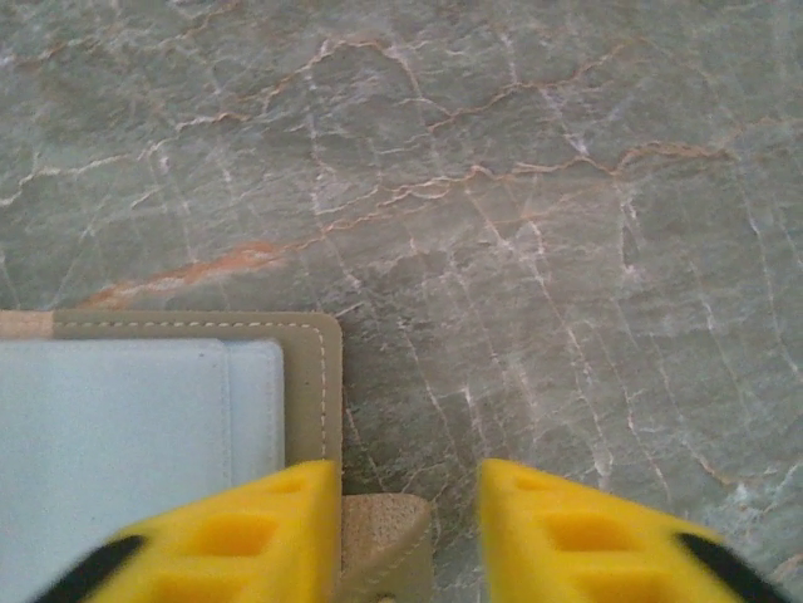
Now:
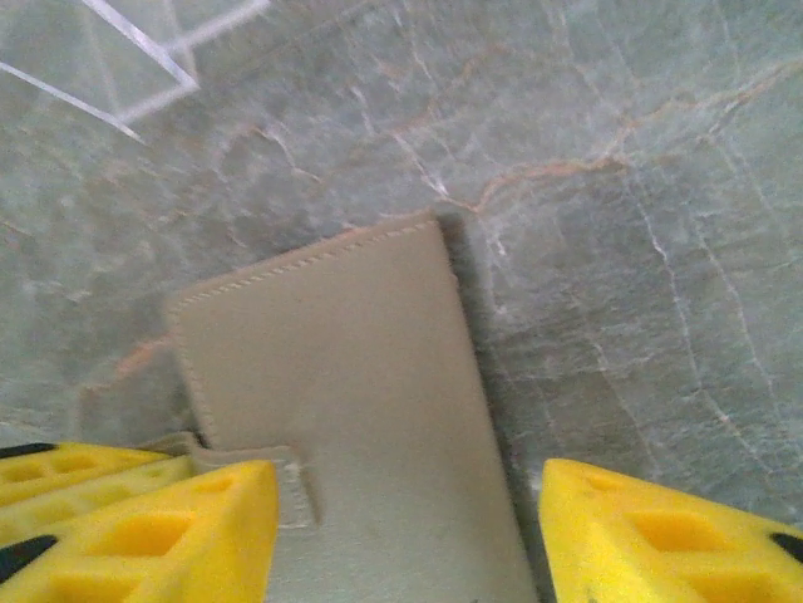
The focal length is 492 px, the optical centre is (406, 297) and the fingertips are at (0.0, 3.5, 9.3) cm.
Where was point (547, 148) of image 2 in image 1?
[677, 132]
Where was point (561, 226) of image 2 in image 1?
[684, 200]
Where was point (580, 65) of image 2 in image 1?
[705, 74]
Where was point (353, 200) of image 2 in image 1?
[487, 143]
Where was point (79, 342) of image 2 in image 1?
out of view
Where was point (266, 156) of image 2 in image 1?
[384, 76]
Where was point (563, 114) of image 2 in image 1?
[691, 108]
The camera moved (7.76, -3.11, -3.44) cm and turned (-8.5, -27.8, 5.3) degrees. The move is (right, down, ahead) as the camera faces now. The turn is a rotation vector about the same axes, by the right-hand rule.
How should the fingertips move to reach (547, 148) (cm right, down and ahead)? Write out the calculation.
Match in image 1: (677, 132)
Lens distortion: small
With the camera's turn undone = (677, 132) rotated by (8.5, 27.8, -5.3) degrees = (1177, -151)
Disparity in x = 1177 - 547 = 630 px
Pixels from centre = 1177 - 406 = 771 px
Depth = (focal length * move right - pixels from centre * move ahead) / disparity = (492 * 7.76 - 771 * (-3.44)) / 630 = (3817.92 - (-2652.24)) / 630 = 6470.16 / 630 = 10.3 cm
Right of the camera = (x - centre x) * depth / focal length = (547 - 406) * 10.3 / 492 = 3.0 cm
Down from the camera = (y - centre y) * depth / focal length = (148 - 297) * 10.3 / 492 = -3.1 cm
From the fingertips = (right, down, depth) - fingertips = (3.0, -3.1, 10.3) - (0.0, 3.5, 9.3) = (3.0, -6.6, 1.0) cm
Between the fingers? no
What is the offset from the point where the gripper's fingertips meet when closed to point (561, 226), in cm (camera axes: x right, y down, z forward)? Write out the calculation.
Match in image 1: (684, 200)
Lens distortion: small
With the camera's turn undone = (684, 200) rotated by (8.5, 27.8, -5.3) degrees = (1189, -30)
Disparity in x = 1189 - 561 = 628 px
Pixels from centre = 1189 - 406 = 783 px
Depth = (focal length * move right - pixels from centre * move ahead) / disparity = (492 * 7.76 - 783 * (-3.44)) / 628 = (3817.92 - (-2693.52)) / 628 = 6511.44 / 628 = 10.4 cm
Right of the camera = (x - centre x) * depth / focal length = (561 - 406) * 10.4 / 492 = 3.3 cm
Down from the camera = (y - centre y) * depth / focal length = (226 - 297) * 10.4 / 492 = -1.5 cm
From the fingertips = (right, down, depth) - fingertips = (3.3, -1.5, 10.4) - (0.0, 3.5, 9.3) = (3.3, -5.0, 1.1) cm
Between the fingers? no
